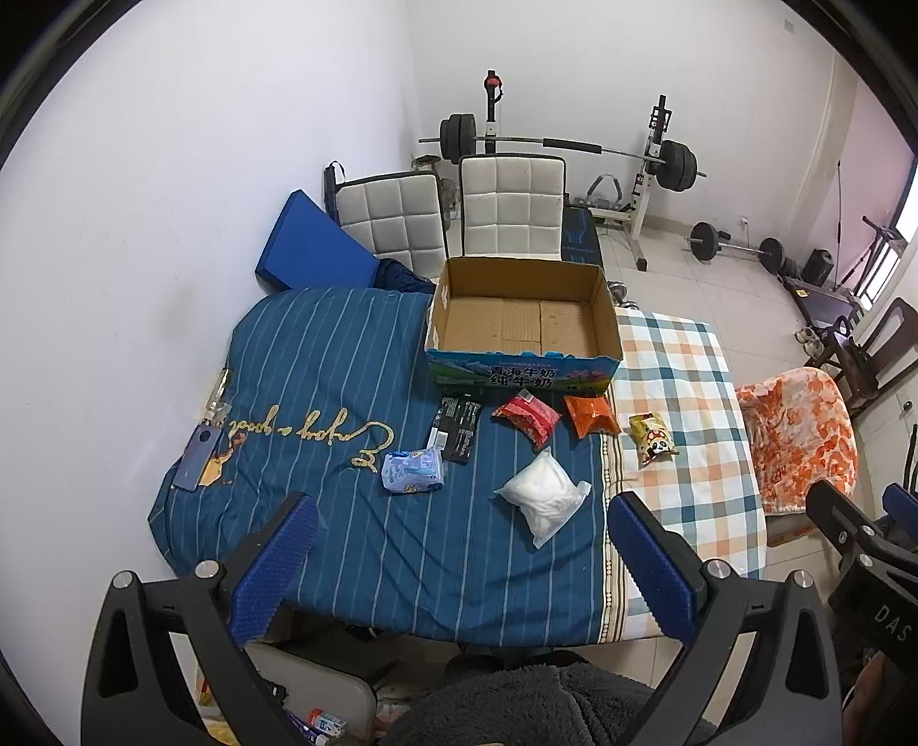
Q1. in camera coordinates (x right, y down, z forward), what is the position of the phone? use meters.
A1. (-0.542, 0.151, 0.562)

